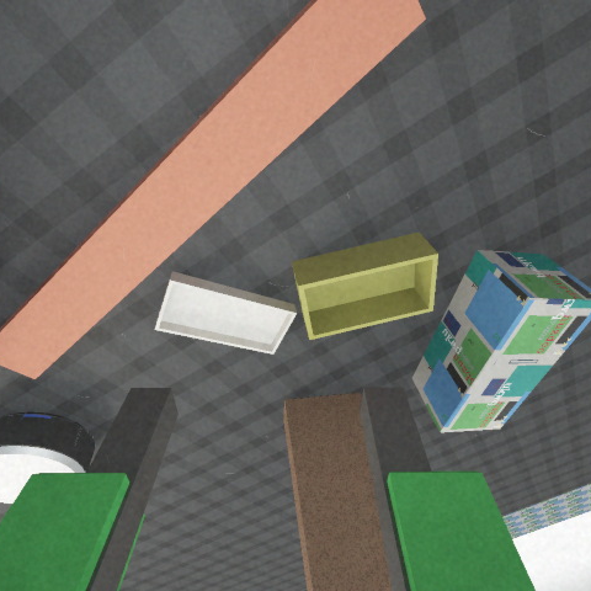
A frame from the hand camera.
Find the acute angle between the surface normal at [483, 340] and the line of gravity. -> 90 deg
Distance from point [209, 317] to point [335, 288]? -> 3.6 in
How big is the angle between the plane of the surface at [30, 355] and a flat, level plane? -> 0 deg
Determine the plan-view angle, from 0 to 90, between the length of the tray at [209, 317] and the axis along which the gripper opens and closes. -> 25 deg
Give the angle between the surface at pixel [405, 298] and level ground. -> 90 deg
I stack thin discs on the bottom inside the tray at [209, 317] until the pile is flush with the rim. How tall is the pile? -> 0.3 in
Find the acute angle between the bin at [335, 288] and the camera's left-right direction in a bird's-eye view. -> 10 deg
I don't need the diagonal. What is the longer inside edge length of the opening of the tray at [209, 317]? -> 3.2 in
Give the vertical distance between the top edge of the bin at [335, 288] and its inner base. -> 1.0 in
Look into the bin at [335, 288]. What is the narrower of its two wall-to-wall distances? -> 1.6 in
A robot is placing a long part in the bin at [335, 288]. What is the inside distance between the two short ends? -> 3.2 in
